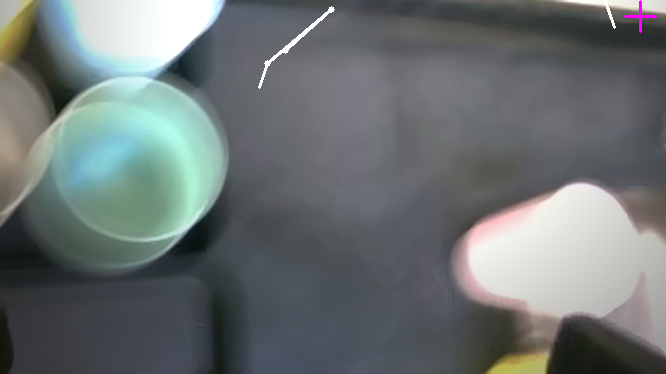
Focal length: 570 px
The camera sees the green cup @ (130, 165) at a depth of twenty-six centimetres.
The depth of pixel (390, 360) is thirty-nine centimetres.
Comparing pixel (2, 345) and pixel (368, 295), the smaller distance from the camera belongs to pixel (2, 345).
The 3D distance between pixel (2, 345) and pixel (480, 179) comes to forty-one centimetres.
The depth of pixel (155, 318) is thirty-two centimetres.
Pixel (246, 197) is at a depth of thirty-six centimetres.
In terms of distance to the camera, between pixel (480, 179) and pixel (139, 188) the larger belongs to pixel (480, 179).
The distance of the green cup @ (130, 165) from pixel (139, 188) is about one centimetre.
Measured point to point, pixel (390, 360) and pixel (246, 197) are fourteen centimetres apart.
